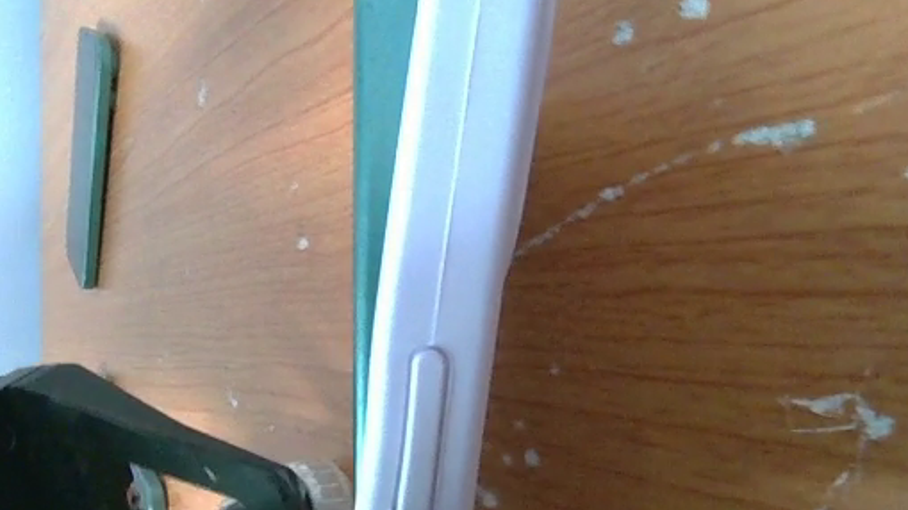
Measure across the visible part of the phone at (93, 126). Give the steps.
True size ≈ 14.5 cm
Edge pixels: (83, 288), (99, 31)
Size in the image = √((99 - 83)² + (288 - 31)²) = 257 px
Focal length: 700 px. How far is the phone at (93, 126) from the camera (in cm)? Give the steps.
Distance = focal length · true size / size in the image = 700 · 14.5 / 257 = 39.5 cm
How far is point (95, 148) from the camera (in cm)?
39.0
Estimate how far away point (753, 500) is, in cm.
9.4
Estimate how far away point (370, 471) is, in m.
0.065
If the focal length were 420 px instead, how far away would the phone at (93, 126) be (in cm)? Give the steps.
Distance = focal length · true size / size in the image = 420 · 14.5 / 257 = 23.7 cm
